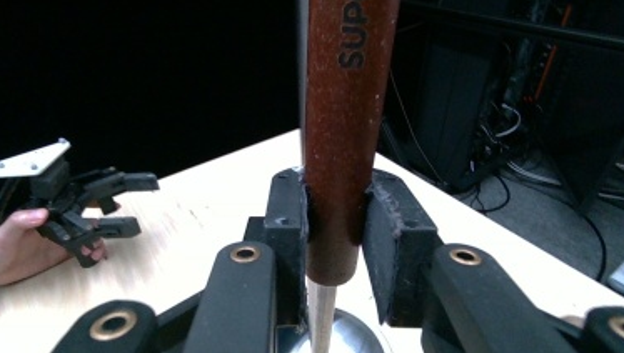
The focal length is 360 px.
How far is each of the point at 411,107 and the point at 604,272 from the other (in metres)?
0.88

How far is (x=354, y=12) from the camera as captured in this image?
0.229ft

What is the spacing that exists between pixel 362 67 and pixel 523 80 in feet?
5.69

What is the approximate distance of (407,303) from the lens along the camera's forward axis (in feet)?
0.26

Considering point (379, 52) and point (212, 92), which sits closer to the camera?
point (379, 52)

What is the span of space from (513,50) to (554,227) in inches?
28.05

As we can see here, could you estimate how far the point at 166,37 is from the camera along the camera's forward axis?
3.169 ft

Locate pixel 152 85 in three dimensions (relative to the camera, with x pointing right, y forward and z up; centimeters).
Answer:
(-44.9, 99.7, 25.6)

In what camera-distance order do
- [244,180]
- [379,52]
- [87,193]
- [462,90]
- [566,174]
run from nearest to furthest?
[379,52], [87,193], [244,180], [462,90], [566,174]

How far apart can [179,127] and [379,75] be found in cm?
112.1

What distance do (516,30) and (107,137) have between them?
113.3cm

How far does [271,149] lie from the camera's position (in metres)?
0.68

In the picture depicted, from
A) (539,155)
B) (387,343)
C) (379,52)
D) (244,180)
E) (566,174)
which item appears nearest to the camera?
(379,52)

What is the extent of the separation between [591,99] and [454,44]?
56.9 cm

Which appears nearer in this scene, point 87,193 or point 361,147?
point 361,147

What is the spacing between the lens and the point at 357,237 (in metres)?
0.10

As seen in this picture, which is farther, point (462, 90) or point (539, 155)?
point (539, 155)

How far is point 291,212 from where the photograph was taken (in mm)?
79

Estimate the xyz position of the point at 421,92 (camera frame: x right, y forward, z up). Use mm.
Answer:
(434, 1455, 336)

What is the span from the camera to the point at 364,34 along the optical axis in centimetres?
7.2

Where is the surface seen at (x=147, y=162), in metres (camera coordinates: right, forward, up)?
(-0.503, 1.087, 0.044)

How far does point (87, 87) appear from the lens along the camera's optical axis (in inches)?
35.23

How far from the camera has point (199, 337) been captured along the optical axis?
0.05 m
